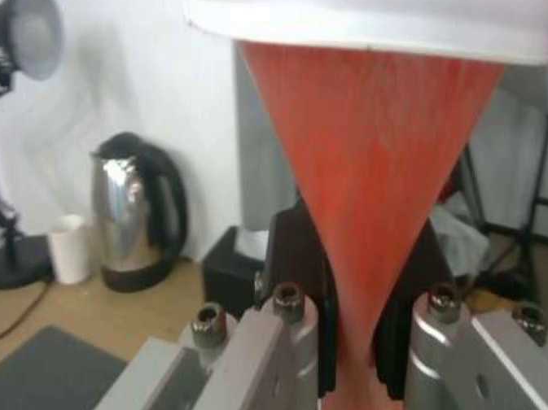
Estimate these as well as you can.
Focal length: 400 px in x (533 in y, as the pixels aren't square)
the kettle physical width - 178 millimetres.
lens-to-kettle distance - 792 millimetres.
